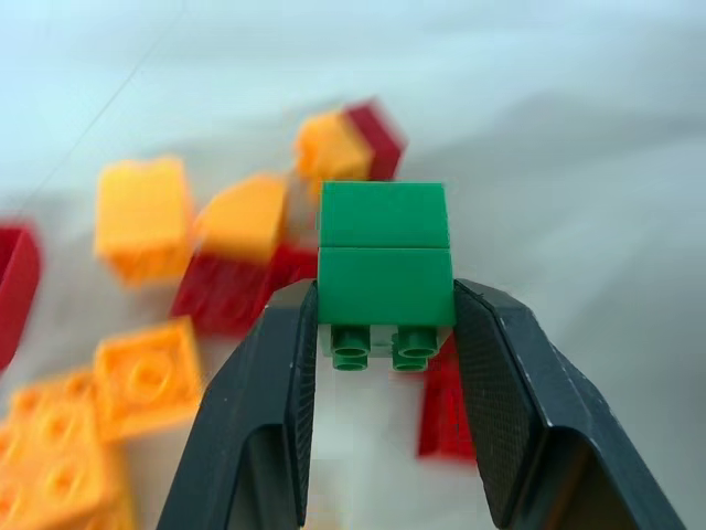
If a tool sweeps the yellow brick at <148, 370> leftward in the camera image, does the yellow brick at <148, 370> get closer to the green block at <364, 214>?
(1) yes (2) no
2
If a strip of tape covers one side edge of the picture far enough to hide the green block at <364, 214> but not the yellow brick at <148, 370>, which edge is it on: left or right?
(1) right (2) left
1
